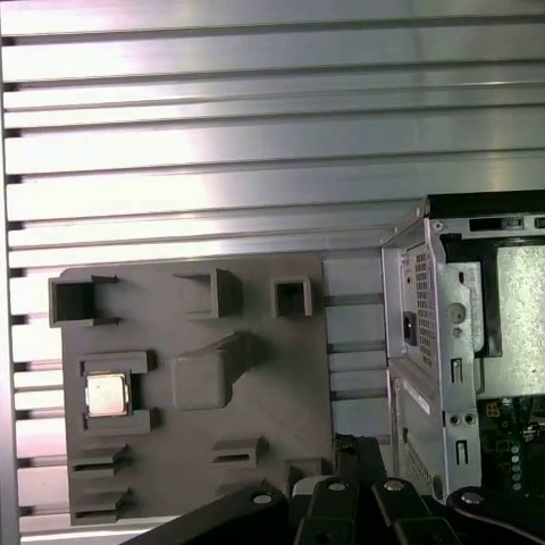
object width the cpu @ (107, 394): 3cm
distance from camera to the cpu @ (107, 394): 36cm
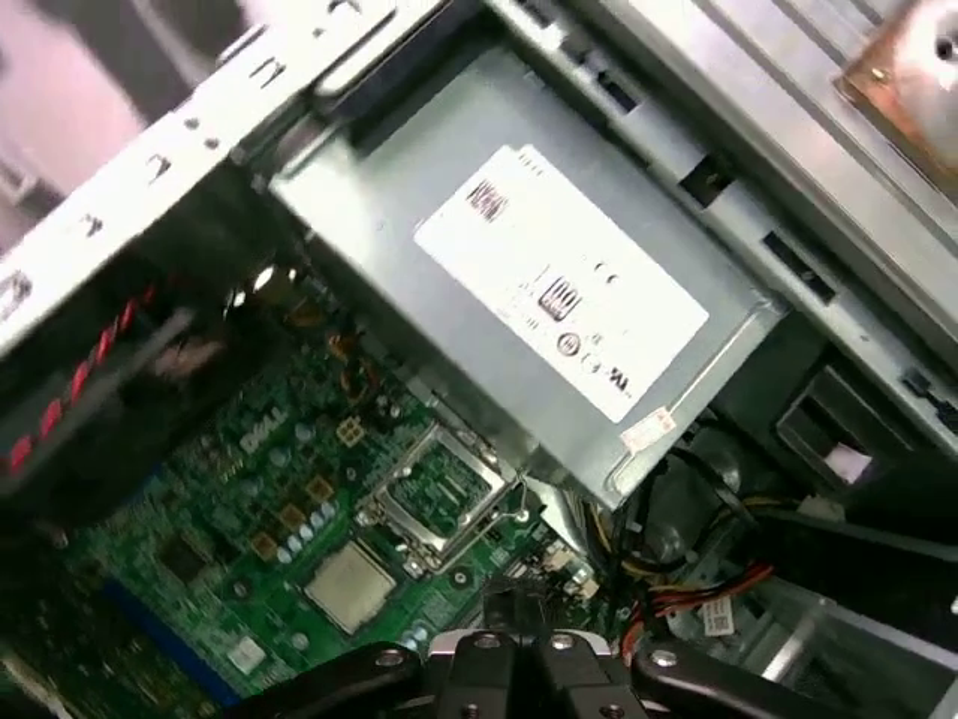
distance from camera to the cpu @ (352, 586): 28cm
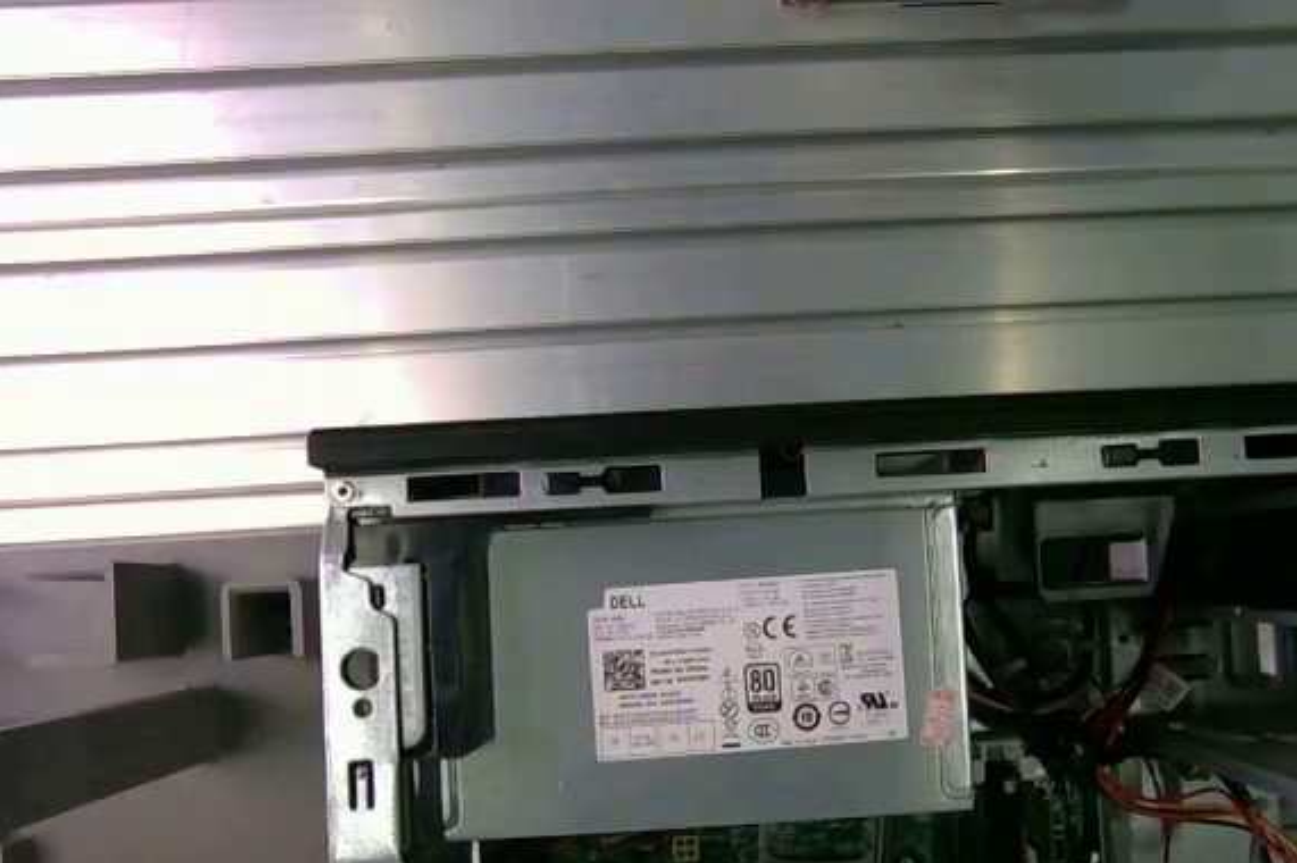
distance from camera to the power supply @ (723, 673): 22cm
